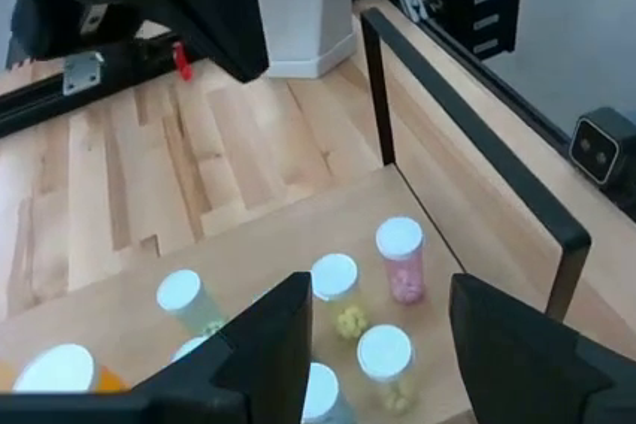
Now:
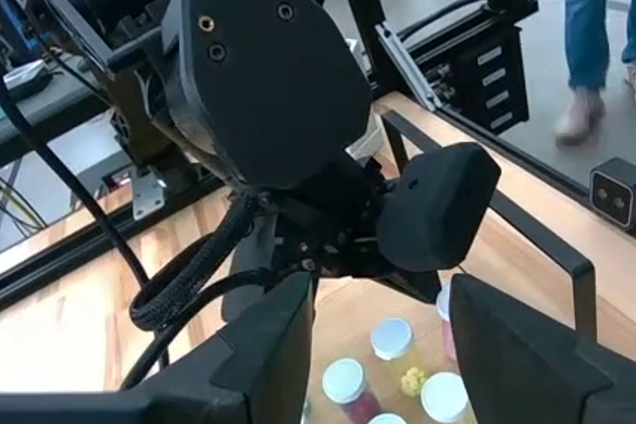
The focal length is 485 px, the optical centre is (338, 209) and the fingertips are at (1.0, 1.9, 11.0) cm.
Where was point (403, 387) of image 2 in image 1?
[339, 327]
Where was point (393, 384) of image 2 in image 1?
[329, 324]
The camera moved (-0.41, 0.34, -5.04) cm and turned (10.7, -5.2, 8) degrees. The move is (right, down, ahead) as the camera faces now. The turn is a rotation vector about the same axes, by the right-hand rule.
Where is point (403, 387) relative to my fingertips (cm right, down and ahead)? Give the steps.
Match in image 1: (339, 327)
Lens distortion: small
Corrected for the turn = (339, 327) rotated by (-10.7, 5.2, -8) degrees = (409, 425)
Disparity in y = 425 − 387 = 38 px
Pixels from centre = 425 − 209 = 216 px
Depth = (focal length × move down − pixels from centre × move ahead) ÷ disparity = (485 × 0.34 − 216 × (-5.04)) ÷ 38 = (164.9 − (-1088.64)) ÷ 38 = 1253.54 ÷ 38 = 33.0 cm
Right of the camera = (x − centre x) × depth ÷ focal length = (403 − 338) × 33.0 ÷ 485 = 4.4 cm
Down from the camera = (y − centre y) × depth ÷ focal length = (387 − 209) × 33.0 ÷ 485 = 12.1 cm
From the fingertips = (right, down, depth) − fingertips = (4.4, 12.1, 33.0) − (1.0, 1.9, 11.0) = (3.4, 10.2, 22.0) cm
Between the fingers? no
